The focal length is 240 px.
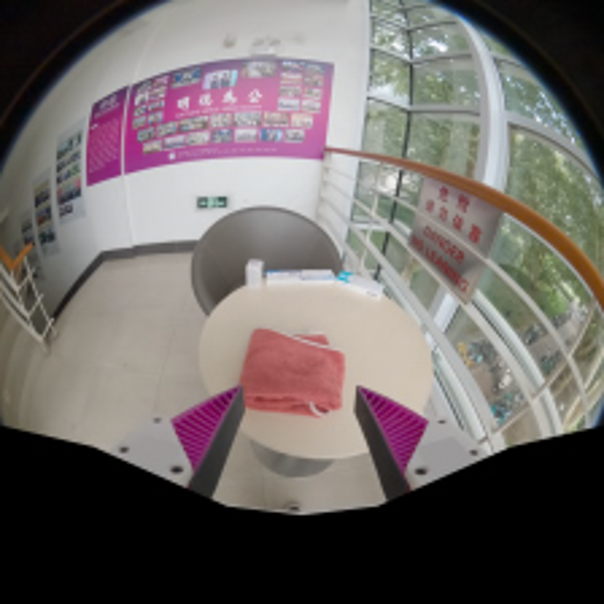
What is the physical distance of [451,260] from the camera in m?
0.643

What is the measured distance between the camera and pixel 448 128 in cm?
157.4

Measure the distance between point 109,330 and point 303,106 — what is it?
262.9cm

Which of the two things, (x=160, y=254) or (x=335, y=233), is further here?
(x=160, y=254)

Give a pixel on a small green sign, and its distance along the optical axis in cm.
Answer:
[208,203], 218.5 cm

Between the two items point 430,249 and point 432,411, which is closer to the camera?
point 430,249

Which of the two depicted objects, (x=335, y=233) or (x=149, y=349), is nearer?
(x=149, y=349)

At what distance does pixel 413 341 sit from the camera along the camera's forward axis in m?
0.584

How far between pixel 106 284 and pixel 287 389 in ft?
8.310

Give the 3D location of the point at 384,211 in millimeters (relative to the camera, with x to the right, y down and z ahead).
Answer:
(1061, -1160, 2781)

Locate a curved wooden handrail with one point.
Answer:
(446,171)

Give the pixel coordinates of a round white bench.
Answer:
(222,359)

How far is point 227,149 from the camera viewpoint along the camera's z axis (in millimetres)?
1865

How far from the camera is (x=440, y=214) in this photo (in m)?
0.663

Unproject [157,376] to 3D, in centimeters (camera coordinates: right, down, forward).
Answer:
(-88.2, 45.7, 118.9)

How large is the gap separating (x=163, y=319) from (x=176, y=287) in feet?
1.414

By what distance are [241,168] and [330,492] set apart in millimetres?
2616

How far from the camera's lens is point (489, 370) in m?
1.252

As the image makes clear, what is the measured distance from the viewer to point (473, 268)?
0.552 metres

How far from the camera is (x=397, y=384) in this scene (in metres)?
0.473
